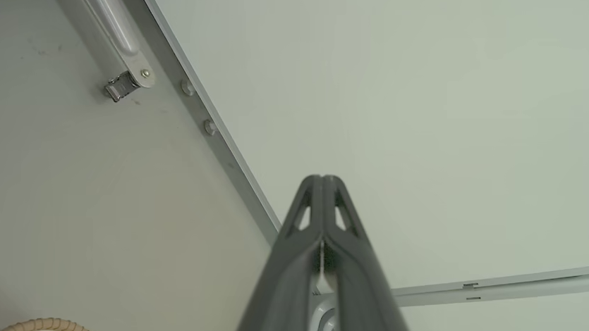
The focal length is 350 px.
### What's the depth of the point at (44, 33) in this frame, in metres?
I'd say 0.527 m.

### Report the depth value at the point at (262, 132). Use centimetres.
Somewhere near 73.4 cm.

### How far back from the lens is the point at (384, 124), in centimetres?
65.5 cm, roughly.

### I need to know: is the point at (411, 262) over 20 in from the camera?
Yes

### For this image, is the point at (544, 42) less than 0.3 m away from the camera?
No

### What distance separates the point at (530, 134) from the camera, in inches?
23.5 in from the camera.

